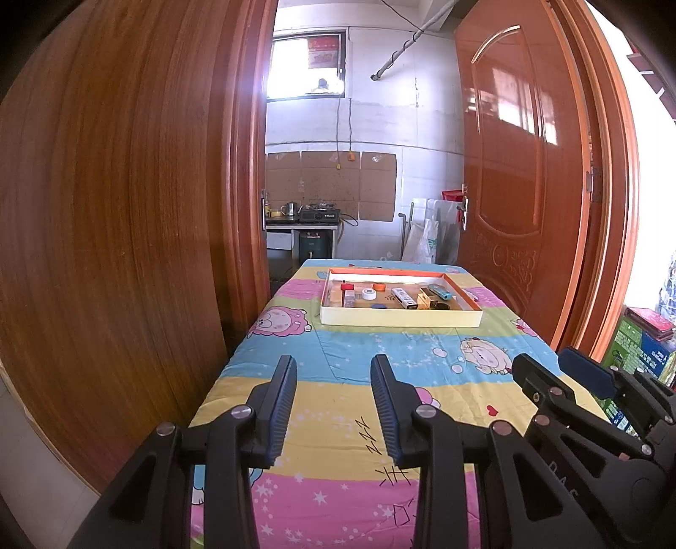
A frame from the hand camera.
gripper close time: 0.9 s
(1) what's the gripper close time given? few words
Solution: 0.9 s
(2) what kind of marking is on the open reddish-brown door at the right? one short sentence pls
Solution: It has curved panel outlines with a carved decorative motif near the bottom.
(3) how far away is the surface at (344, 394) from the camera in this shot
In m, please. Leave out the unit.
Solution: 0.282
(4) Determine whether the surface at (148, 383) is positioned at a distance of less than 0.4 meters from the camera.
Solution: yes
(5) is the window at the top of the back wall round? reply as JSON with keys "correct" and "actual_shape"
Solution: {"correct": false, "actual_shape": "rectangular"}
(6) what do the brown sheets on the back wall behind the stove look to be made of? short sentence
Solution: They look like cardboard.
